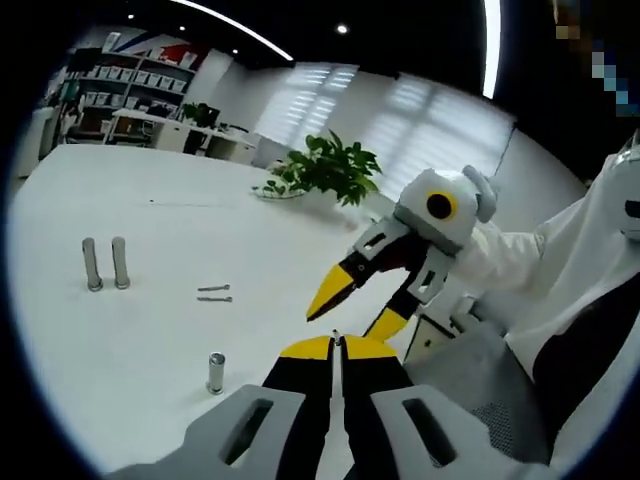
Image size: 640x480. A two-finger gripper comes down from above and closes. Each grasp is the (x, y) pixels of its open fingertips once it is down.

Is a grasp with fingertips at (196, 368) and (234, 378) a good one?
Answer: Yes

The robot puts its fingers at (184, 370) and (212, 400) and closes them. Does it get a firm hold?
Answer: No

